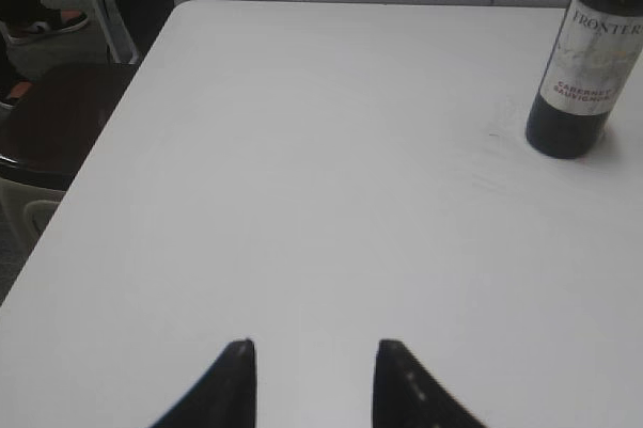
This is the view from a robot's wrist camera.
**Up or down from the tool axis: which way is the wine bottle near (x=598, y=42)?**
Up.

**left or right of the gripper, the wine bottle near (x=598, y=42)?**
Right.

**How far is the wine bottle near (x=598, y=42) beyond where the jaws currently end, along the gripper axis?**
29.5 centimetres.

